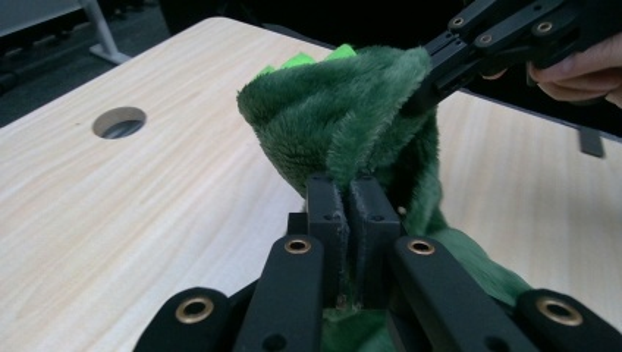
[request] How far away does the point at column 62, row 131 sit from the point where this was shot?
1. 30.4 cm
2. 56.3 cm
3. 104.0 cm
[reply] 1
[request] Tell me the distance from the camera to the point at column 313, row 207.
1. 8.3 cm
2. 2.2 cm
3. 4.3 cm
[reply] 1
[request] Is the point at column 313, row 223 more remote from the camera than the point at column 512, row 207?
1. No
2. Yes
[reply] 1
[request] How far away does the point at column 546, row 166 sit from the point where this was shot?
1. 48.8 cm
2. 12.8 cm
3. 20.0 cm
4. 31.2 cm
[reply] 4
[request] What distance is the point at column 354, row 273 from the camera at?
1. 8.2 cm
2. 4.1 cm
[reply] 1
[request] Camera distance of the point at column 515, row 121?
1. 35.6 cm
2. 69.7 cm
[reply] 1
[request] what's the real distance the point at column 512, row 207 to the point at column 313, row 207
1. 26.3 cm
2. 55.8 cm
[reply] 1
[request] dist the point at column 313, row 223 to the point at column 62, row 131?
1. 19.6 cm
2. 33.6 cm
[reply] 2
